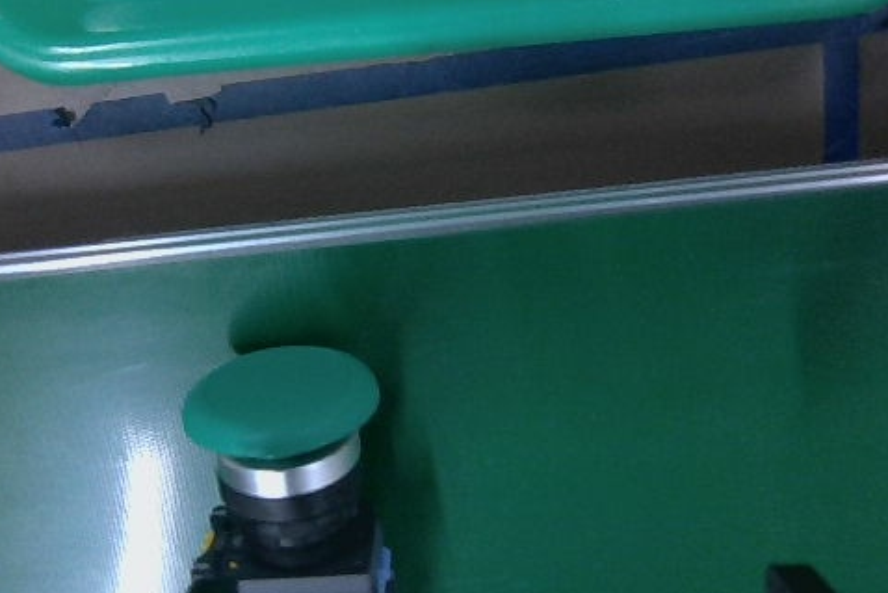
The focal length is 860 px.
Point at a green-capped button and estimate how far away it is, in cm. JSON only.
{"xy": [274, 404], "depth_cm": 17.5}
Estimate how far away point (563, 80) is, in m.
0.24
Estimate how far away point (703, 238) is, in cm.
18.4
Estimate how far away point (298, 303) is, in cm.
18.6
